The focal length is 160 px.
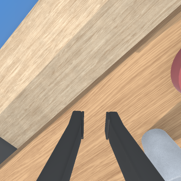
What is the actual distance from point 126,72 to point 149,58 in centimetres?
4.0

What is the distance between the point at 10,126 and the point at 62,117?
1.136 m

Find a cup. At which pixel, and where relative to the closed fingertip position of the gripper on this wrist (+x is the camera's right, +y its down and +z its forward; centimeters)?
(169, 157), offset (10.7, 6.3, 6.5)

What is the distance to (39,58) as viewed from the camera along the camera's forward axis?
1009mm

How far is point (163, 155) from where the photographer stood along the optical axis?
23.1 centimetres

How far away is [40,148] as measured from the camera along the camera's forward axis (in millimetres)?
310

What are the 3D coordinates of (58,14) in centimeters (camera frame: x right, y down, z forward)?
(-18.6, -44.0, 91.0)

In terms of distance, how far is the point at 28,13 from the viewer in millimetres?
904

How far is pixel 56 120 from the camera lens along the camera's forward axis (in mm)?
285

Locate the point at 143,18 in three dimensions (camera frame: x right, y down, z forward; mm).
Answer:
(309, -419, 925)

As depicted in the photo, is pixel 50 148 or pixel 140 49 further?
pixel 50 148

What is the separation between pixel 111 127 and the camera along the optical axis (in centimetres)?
13.6

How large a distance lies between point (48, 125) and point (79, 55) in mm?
767

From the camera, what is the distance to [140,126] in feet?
0.951

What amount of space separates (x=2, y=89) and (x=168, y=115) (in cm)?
111.5

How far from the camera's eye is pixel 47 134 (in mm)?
296
